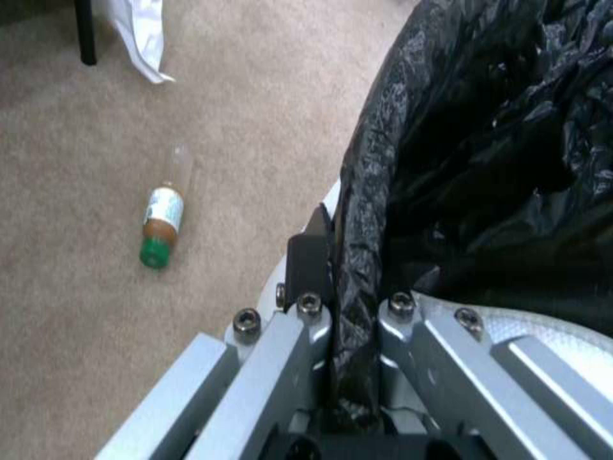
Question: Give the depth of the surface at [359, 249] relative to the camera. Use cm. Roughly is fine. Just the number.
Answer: 10

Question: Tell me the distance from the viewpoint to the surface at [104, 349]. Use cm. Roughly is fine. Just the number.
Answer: 40

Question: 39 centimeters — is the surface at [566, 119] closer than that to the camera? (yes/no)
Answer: Yes

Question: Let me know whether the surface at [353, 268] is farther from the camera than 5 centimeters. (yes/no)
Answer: Yes

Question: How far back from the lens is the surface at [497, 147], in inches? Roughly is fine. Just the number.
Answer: 7

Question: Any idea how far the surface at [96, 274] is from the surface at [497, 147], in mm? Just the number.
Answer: 490

